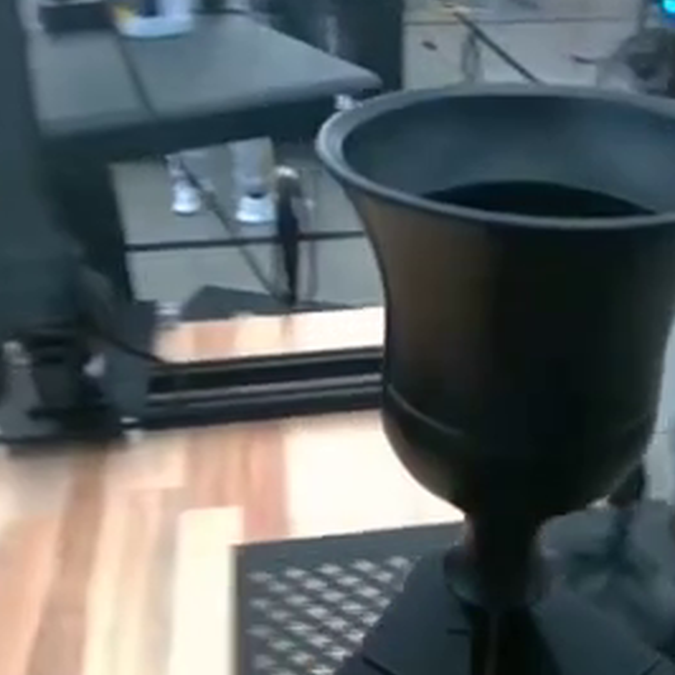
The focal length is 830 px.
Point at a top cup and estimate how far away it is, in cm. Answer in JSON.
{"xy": [544, 267], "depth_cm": 6.9}
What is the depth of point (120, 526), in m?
0.595
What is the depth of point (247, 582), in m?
0.371
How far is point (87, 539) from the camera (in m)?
0.585
